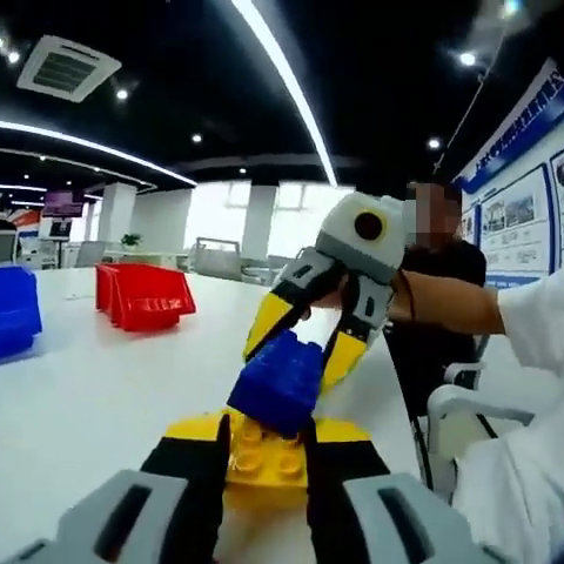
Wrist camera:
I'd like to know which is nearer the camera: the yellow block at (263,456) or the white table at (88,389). yellow block
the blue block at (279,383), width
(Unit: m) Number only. 0.032
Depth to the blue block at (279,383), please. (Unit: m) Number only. 0.096
